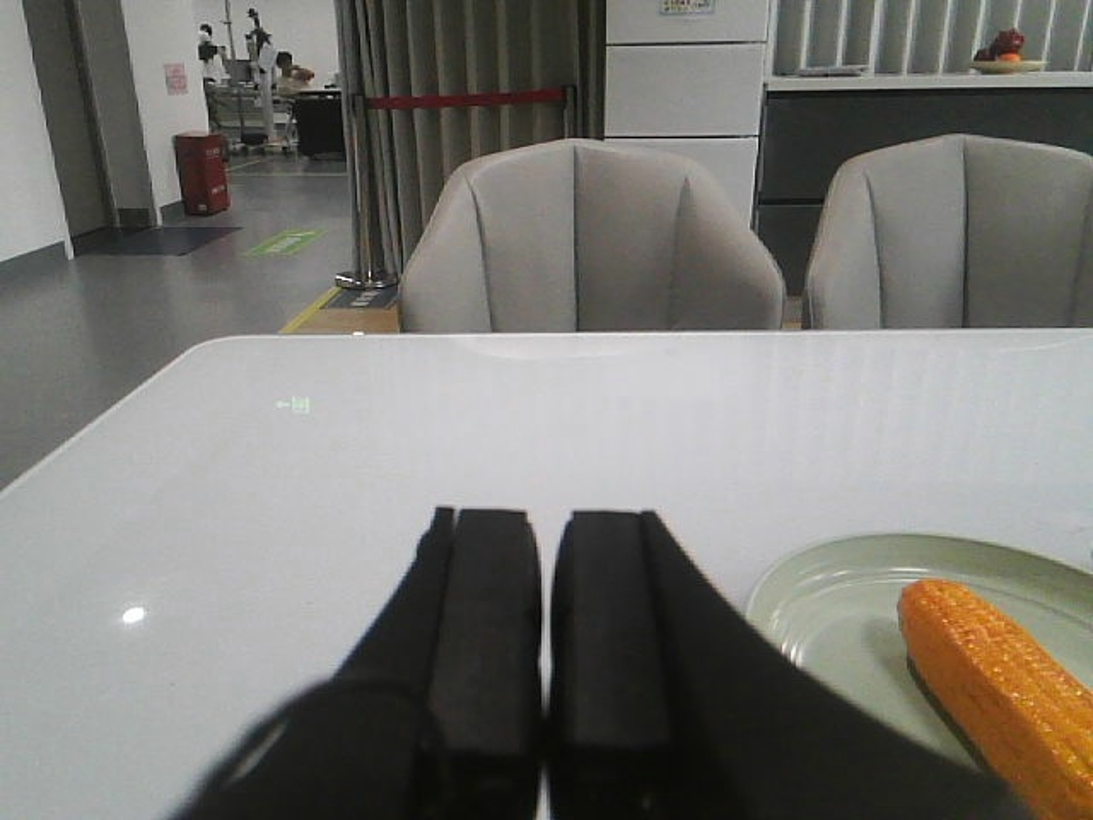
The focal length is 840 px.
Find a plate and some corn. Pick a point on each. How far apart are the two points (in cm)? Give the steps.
Plate: pixel (825, 602), depth ≈ 41.8 cm
Corn: pixel (1015, 701), depth ≈ 30.6 cm
Gap in the image plane ≈ 3.2 cm
Depth gap = 41.8 - 30.6 = 11.2 cm
Straight-line distance = √(gap in the image plane² + depth gap²) = √(3.2² + 11.2²) = 11.6 cm
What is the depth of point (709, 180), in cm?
112.7
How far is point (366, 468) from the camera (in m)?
0.595
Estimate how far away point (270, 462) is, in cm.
60.4
